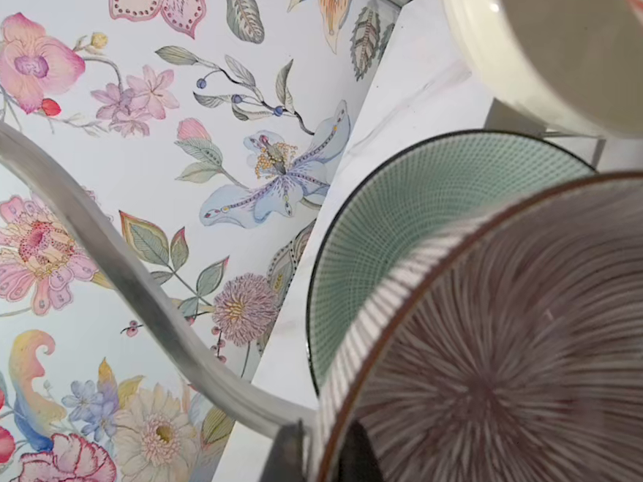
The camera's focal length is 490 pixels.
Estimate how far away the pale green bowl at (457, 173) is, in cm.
15.1
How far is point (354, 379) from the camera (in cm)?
7.5
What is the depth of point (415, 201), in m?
0.158
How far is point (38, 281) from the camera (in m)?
0.593
